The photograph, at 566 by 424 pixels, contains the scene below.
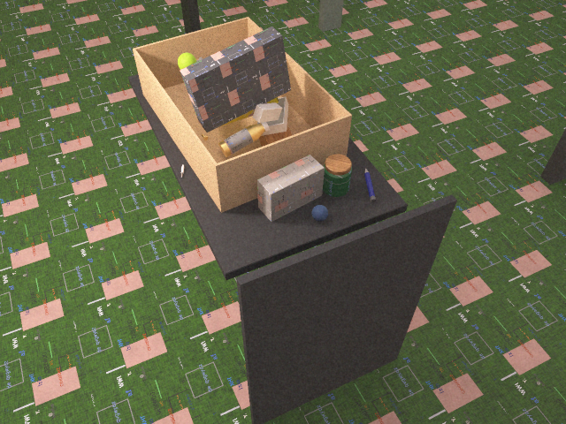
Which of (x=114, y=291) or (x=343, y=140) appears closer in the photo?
(x=343, y=140)

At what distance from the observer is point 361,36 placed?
3273 millimetres

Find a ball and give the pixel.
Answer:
[319,213]

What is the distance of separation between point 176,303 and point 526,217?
1.54 meters

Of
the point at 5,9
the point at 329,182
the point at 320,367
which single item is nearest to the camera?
the point at 329,182

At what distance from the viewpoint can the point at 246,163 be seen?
1.30 m

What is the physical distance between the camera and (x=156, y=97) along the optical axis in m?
1.56

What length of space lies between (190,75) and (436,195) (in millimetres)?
1446

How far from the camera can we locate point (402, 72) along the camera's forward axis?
9.882 feet

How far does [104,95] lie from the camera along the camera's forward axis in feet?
9.34

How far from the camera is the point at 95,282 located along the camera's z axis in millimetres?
2043

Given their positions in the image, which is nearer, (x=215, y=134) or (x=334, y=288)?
(x=334, y=288)

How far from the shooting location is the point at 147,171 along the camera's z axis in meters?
2.46

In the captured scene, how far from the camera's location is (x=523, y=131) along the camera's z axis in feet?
8.77

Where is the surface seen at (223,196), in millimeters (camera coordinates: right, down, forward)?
(-154, -40, 1341)

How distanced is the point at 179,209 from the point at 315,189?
41.89 inches

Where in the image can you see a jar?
[337, 175]

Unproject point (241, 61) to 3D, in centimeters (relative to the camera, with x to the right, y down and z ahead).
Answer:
(-10.4, -38.3, 132.0)

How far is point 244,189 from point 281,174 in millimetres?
111
